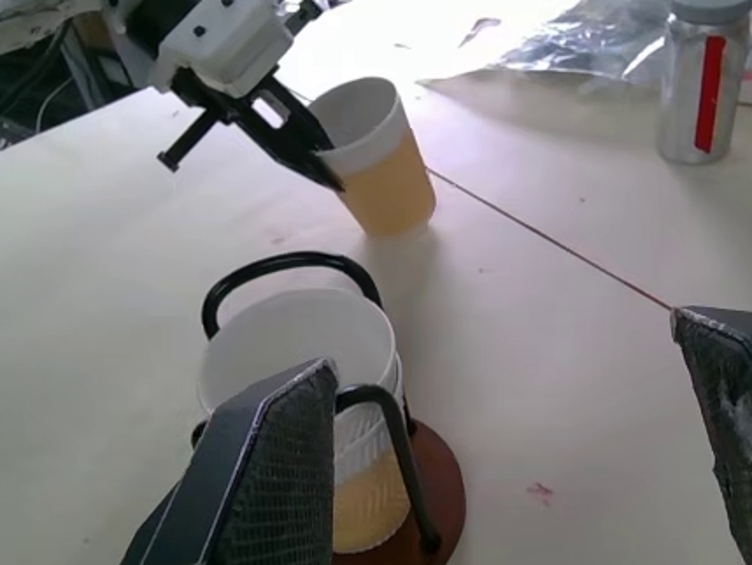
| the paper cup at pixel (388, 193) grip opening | 2 in |
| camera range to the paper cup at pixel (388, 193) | 17 in |
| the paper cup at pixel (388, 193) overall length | 4 in |
